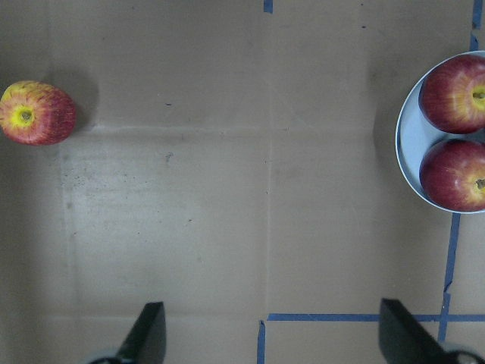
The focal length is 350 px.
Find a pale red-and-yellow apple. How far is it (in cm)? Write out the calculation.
Location: (38, 113)
Endpoints: (37, 82), (37, 145)
Apparent span = 145 − 82 = 63 px
True span ≈ 6.4 cm
Distance from the camera = focal length × true span / apparent span = 350 × 6.4 / 63 = 35.6 cm
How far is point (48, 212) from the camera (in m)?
0.426
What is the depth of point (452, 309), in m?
0.446
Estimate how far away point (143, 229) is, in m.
0.430
